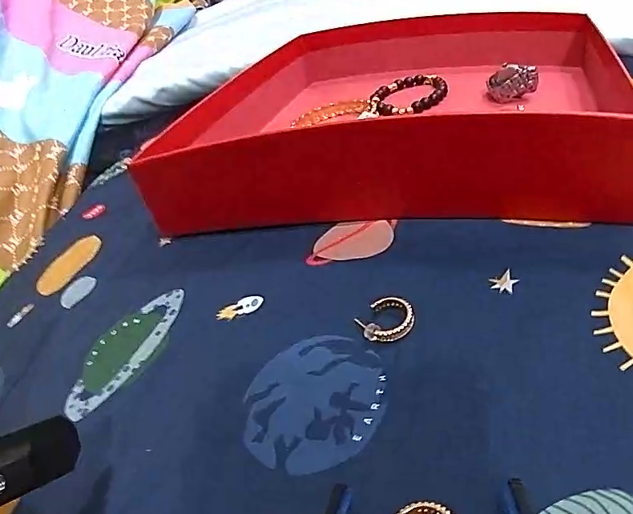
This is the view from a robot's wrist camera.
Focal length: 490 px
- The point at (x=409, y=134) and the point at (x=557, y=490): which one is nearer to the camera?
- The point at (x=557, y=490)
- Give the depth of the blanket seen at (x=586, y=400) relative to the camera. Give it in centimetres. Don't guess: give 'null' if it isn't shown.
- ~12.4 centimetres
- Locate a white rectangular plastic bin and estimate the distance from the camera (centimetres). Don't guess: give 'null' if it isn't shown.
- null
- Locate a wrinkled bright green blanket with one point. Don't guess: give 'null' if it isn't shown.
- null
